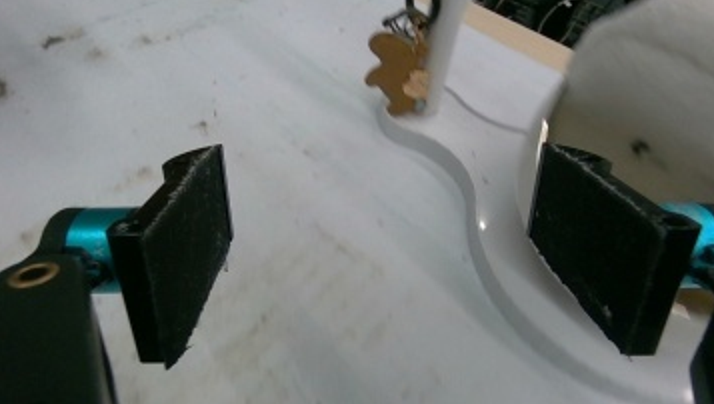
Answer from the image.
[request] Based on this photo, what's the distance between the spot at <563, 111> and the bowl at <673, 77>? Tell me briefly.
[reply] They're about 4 cm apart.
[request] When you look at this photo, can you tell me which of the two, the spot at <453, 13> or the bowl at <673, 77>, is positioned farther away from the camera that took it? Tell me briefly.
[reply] The spot at <453, 13> is the farther one.
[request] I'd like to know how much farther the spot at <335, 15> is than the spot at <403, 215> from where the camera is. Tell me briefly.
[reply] Estimated 13 cm.
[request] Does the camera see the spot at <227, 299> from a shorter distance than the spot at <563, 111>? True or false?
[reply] false
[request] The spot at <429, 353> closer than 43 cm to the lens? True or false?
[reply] true
